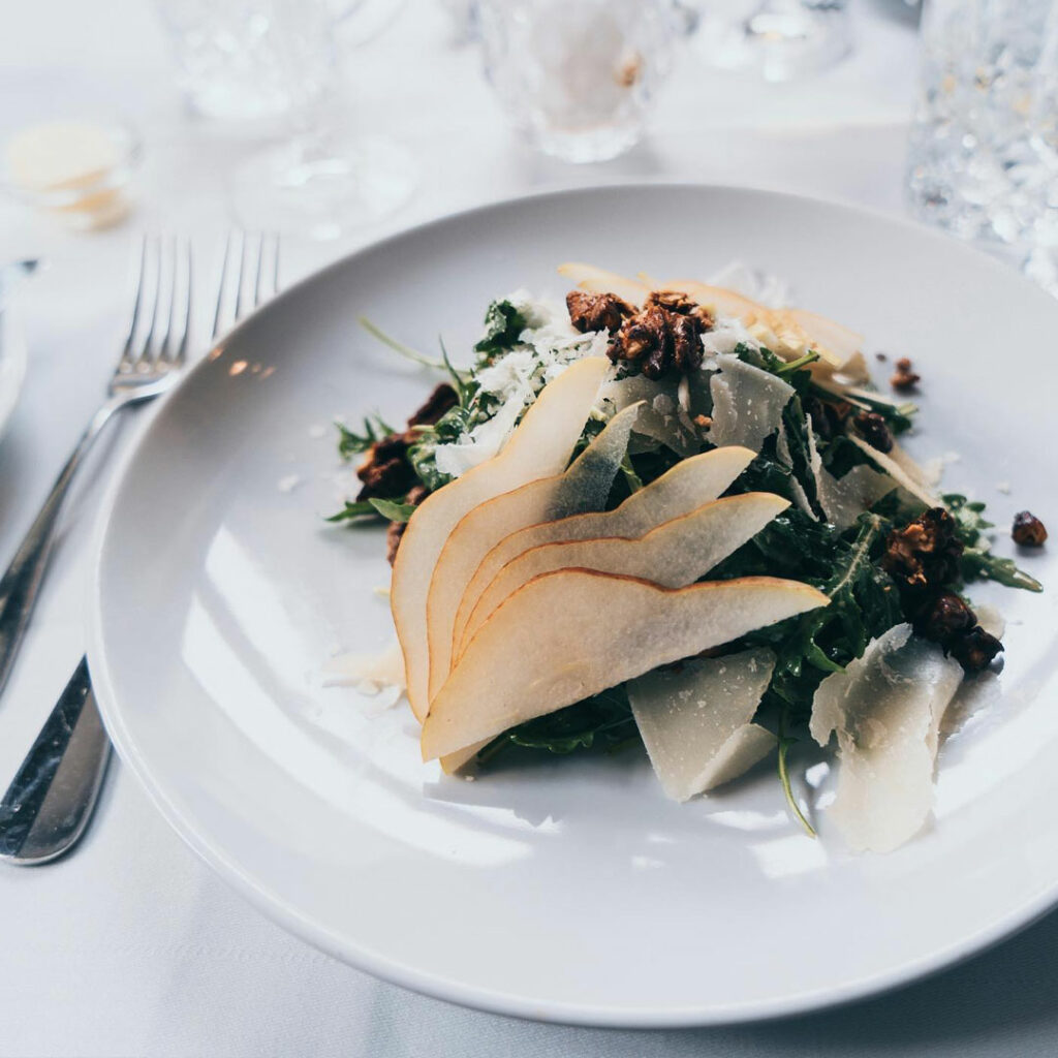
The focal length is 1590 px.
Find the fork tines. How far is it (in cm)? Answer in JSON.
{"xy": [160, 306], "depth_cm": 54.9}
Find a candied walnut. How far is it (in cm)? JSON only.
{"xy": [662, 336], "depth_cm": 40.2}
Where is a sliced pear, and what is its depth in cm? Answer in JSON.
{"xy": [590, 646], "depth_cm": 37.0}
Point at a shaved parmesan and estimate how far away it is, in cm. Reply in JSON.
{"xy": [884, 737], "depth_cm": 36.2}
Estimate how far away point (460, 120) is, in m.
0.661
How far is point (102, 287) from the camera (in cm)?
58.6
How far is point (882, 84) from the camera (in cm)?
64.5
